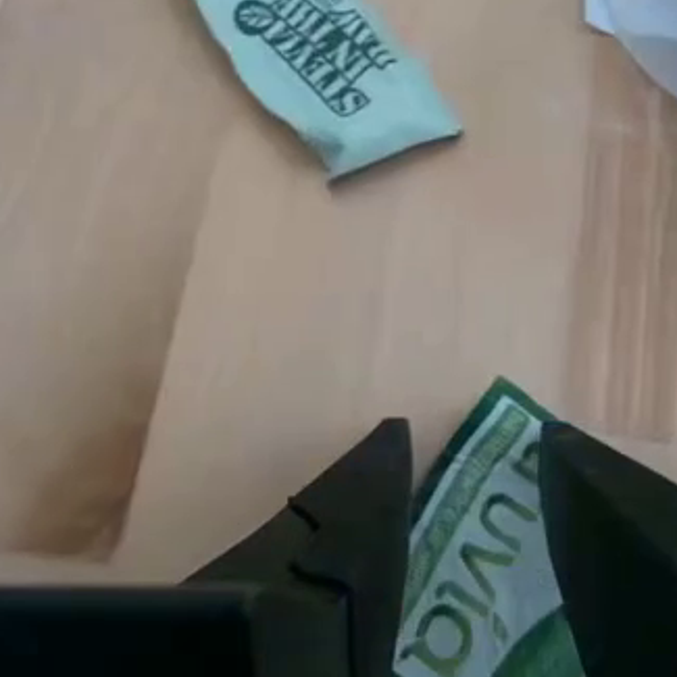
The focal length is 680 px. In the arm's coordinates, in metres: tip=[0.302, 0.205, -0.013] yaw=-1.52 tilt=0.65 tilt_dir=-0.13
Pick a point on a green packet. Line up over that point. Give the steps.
Green packet: at (471, 571)
Spot straight below the gripper: (471, 450)
Offset right in the image ≈ -0.001 m
Offset up in the image ≈ -0.019 m
Image right, in the arm's axes = (cos(yaw), sin(yaw)) = (cos(-1.52), sin(-1.52)) = (0.051, -0.999)
Image up, in the arm's axes = (-sin(yaw), cos(yaw)) = (0.999, 0.051)
Move = offset right × image right + offset up × image up = -0.001 × (0.051, -0.999) + (-0.019) × (0.999, 0.051) = (-0.019, 0.000) m
New position = tip + move = (0.302, 0.205) + (-0.019, 0.000) = (0.283, 0.205) m
Length of the move = √((-0.019)² + 0.000²) = 0.019 m
Lined up to begin with (within 0.02 m)? 0.019 < 0.02, so yes
